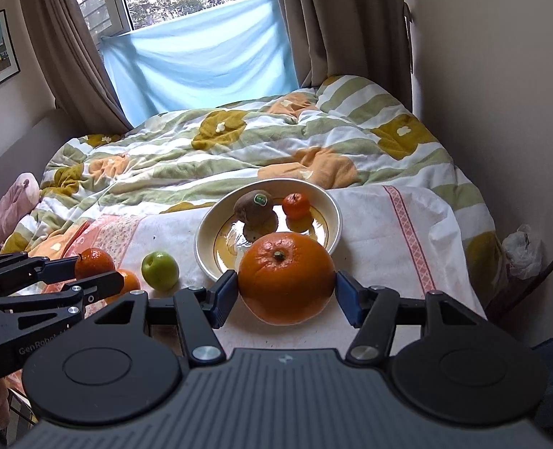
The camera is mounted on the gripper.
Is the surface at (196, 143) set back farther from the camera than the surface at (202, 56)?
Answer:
No.
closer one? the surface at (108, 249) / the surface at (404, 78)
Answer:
surface at (108, 249)
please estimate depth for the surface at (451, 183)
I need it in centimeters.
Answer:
55.5
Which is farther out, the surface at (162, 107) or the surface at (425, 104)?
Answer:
surface at (162, 107)
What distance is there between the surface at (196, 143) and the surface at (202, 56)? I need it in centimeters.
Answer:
70.5
